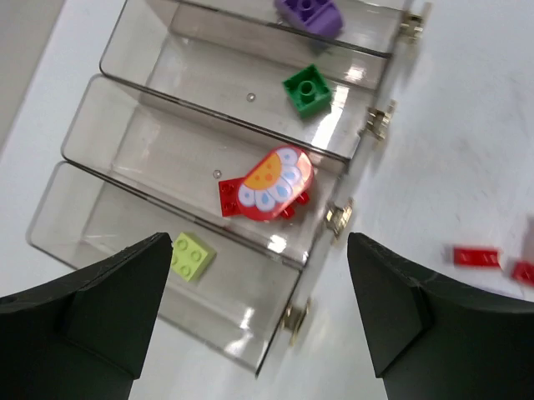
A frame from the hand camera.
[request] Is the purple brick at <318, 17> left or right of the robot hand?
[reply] right
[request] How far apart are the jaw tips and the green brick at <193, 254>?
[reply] 149 mm
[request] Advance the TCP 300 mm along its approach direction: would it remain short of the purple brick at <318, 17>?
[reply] no
